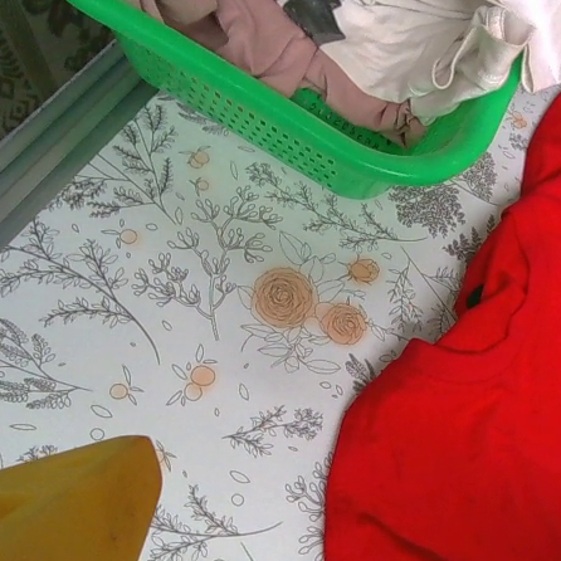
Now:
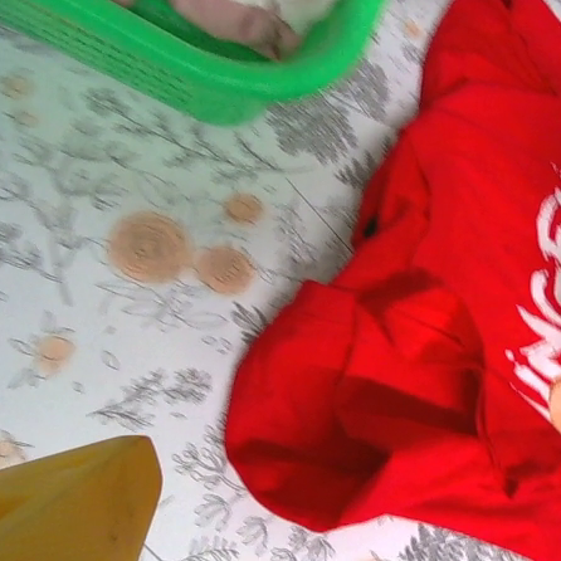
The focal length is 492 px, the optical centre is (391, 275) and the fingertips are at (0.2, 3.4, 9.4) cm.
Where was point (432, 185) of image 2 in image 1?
[531, 263]
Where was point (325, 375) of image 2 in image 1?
[425, 428]
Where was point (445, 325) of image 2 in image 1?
[537, 395]
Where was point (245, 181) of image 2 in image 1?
[367, 247]
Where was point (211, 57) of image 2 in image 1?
[361, 146]
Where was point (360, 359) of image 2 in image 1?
[457, 417]
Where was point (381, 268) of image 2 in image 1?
[481, 335]
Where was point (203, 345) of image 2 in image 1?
[319, 388]
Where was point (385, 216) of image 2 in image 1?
[487, 288]
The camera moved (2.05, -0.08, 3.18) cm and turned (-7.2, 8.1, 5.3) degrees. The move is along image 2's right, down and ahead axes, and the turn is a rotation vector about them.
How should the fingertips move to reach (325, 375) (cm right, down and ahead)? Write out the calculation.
In image 1: (425, 428)
Lens distortion: small
Corrected for the turn = (425, 428) rotated by (7.2, -8.1, -5.3) degrees = (366, 362)
Disparity in x = 366 - 325 = 41 px
Pixels from centre = 366 - 391 = -25 px
Depth = (focal length * move right - pixels from centre * move ahead) / disparity = (492 * 2.05 - (-25) * 3.18) / 41 = (1008.6 - (-79.5)) / 41 = 1088.1 / 41 = 26.5 cm
Right of the camera = (x - centre x) * depth / focal length = (325 - 391) * 26.5 / 492 = -3.6 cm
Down from the camera = (y - centre y) * depth / focal length = (375 - 275) * 26.5 / 492 = 5.4 cm
Offset = (right, down, depth) - fingertips = (-3.6, 5.4, 26.5) - (0.2, 3.4, 9.4) = (-3.8, 2.0, 17.1) cm
Is that point where the fingertips would close? no
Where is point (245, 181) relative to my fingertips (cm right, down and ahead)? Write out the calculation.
In image 1: (367, 247)
Lens distortion: small
Corrected for the turn = (367, 247) rotated by (7.2, -8.1, -5.3) degrees = (290, 189)
Disparity in x = 290 - 245 = 45 px
Pixels from centre = 290 - 391 = -101 px
Depth = (focal length * move right - pixels from centre * move ahead) / disparity = (492 * 2.05 - (-101) * 3.18) / 45 = (1008.6 - (-321.18)) / 45 = 1329.78 / 45 = 29.6 cm
Right of the camera = (x - centre x) * depth / focal length = (245 - 391) * 29.6 / 492 = -8.8 cm
Down from the camera = (y - centre y) * depth / focal length = (181 - 275) * 29.6 / 492 = -5.7 cm
Offset = (right, down, depth) - fingertips = (-8.8, -5.7, 29.6) - (0.2, 3.4, 9.4) = (-9.0, -9.1, 20.2) cm
Is that point where the fingertips would close? no
